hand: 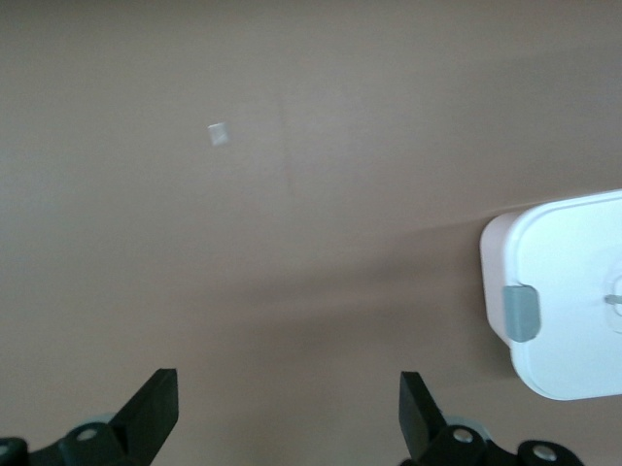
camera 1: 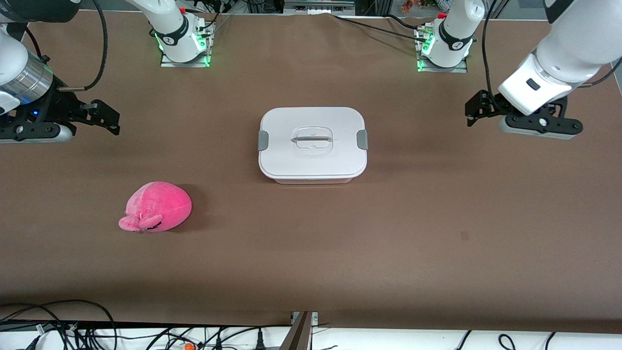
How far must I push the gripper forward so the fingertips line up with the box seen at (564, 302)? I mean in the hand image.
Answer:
25.7 cm
